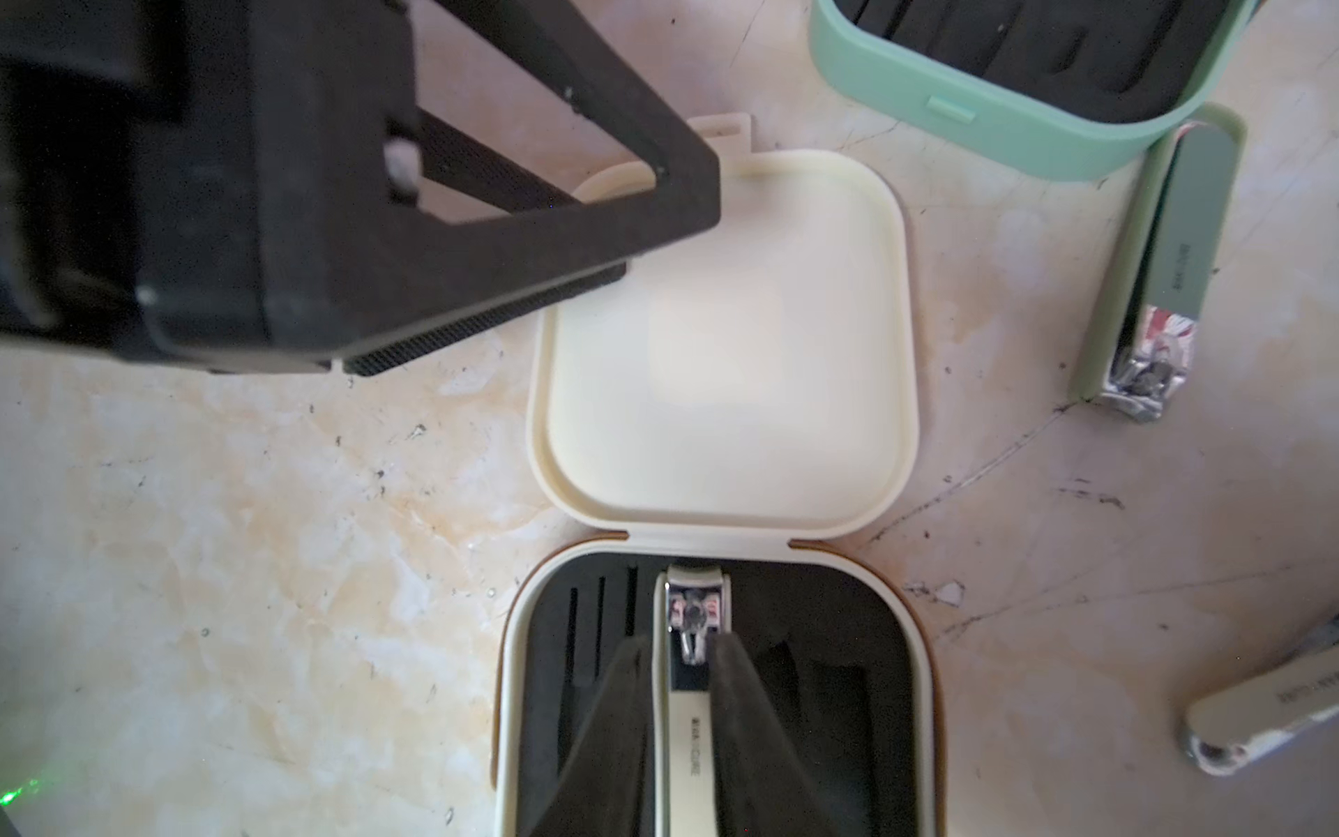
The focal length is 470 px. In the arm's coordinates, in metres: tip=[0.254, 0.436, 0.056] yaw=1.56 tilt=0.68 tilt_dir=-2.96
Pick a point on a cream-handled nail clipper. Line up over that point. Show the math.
Cream-handled nail clipper: pixel (688, 724)
Spot straight below the gripper: (684, 651)
Offset right in the image ≈ 0.001 m
Offset up in the image ≈ -0.016 m
Image right, in the arm's axes = (cos(yaw), sin(yaw)) = (cos(1.56), sin(1.56)) = (0.011, 1.000)
Image up, in the arm's axes = (-sin(yaw), cos(yaw)) = (-1.000, 0.011)
Move = offset right · image right + offset up · image up = 0.001 · (0.011, 1.000) + (-0.016) · (-1.000, 0.011) = (0.016, 0.001) m
Target = tip + move = (0.254, 0.436) + (0.016, 0.001) = (0.270, 0.437) m
Distance to move = √(0.016² + 0.001²) = 0.016 m
Already lined up (within 0.02 m)? 0.016 < 0.02, so yes
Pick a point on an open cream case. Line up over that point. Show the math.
Open cream case: pixel (506, 688)
Spot straight below the gripper: (684, 651)
Offset right in the image ≈ -0.049 m
Offset up in the image ≈ -0.013 m
Image right, in the arm's axes = (cos(yaw), sin(yaw)) = (cos(1.56), sin(1.56)) = (0.011, 1.000)
Image up, in the arm's axes = (-sin(yaw), cos(yaw)) = (-1.000, 0.011)
Move = offset right · image right + offset up · image up = -0.049 · (0.011, 1.000) + (-0.013) · (-1.000, 0.011) = (0.012, -0.049) m
Target = tip + move = (0.254, 0.436) + (0.012, -0.049) = (0.266, 0.387) m
Distance to move = √(0.012² + (-0.049)²) = 0.050 m
Already lined up (within 0.02 m)? 0.050 ≥ 0.02, so no
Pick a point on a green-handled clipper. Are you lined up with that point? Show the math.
Green-handled clipper: pixel (1173, 276)
Spot straight below the gripper: (684, 651)
Offset right in the image ≈ 0.126 m
Offset up in the image ≈ 0.087 m
Image right, in the arm's axes = (cos(yaw), sin(yaw)) = (cos(1.56), sin(1.56)) = (0.011, 1.000)
Image up, in the arm's axes = (-sin(yaw), cos(yaw)) = (-1.000, 0.011)
Move = offset right · image right + offset up · image up = 0.126 · (0.011, 1.000) + 0.087 · (-1.000, 0.011) = (-0.086, 0.127) m
Target = tip + move = (0.254, 0.436) + (-0.086, 0.127) = (0.168, 0.563) m
Distance to move = √((-0.086)² + 0.127²) = 0.153 m
Lined up (within 0.02 m)? 0.153 ≥ 0.02, so no
